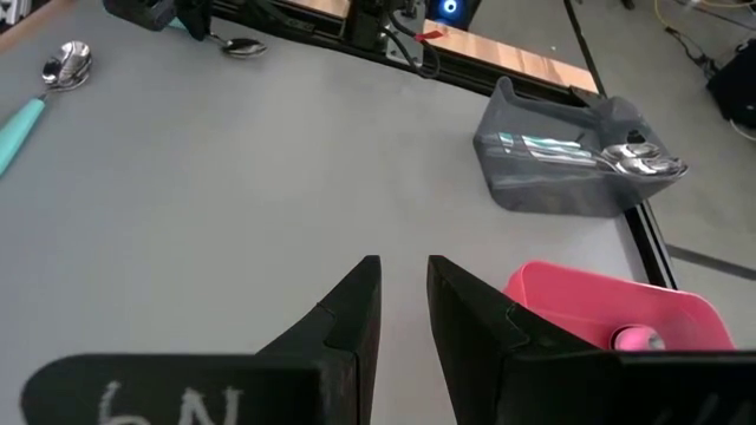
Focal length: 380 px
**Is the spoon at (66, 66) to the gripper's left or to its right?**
left

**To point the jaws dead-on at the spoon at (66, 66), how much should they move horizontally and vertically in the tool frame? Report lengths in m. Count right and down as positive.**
-0.312, -0.055

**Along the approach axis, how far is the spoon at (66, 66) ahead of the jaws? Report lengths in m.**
0.297

